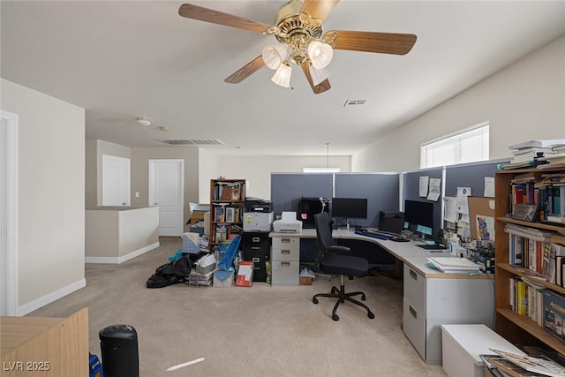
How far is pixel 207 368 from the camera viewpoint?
1.78m

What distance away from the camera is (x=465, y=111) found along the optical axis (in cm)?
259

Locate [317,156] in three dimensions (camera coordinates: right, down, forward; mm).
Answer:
(1169, -1065, 7809)

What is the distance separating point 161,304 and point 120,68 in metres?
2.53

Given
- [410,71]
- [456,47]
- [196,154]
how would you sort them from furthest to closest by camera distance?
[196,154] > [410,71] > [456,47]

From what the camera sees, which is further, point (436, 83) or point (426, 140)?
point (426, 140)

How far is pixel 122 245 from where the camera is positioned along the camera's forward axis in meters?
4.20

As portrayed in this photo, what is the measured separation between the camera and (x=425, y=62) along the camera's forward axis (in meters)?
2.01

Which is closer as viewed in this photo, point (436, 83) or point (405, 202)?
point (436, 83)

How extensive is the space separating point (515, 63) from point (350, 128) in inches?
93.9

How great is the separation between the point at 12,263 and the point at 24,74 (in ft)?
6.16

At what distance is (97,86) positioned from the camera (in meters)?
2.51

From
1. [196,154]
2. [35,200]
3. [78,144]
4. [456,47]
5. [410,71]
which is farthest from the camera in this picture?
[196,154]

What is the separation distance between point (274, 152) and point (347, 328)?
542 cm

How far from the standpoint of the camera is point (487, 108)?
231 centimetres

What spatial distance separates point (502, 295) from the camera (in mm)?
1714

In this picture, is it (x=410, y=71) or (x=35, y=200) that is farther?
(x=35, y=200)

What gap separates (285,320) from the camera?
7.91 ft

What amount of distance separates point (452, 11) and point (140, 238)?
5.53 m

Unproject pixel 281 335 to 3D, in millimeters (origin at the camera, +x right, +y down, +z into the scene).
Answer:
(-12, 1365, 2156)

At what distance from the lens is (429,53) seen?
6.16 ft

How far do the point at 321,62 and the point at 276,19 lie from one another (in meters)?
0.35

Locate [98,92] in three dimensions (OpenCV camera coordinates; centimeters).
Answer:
(-209, -109, 265)
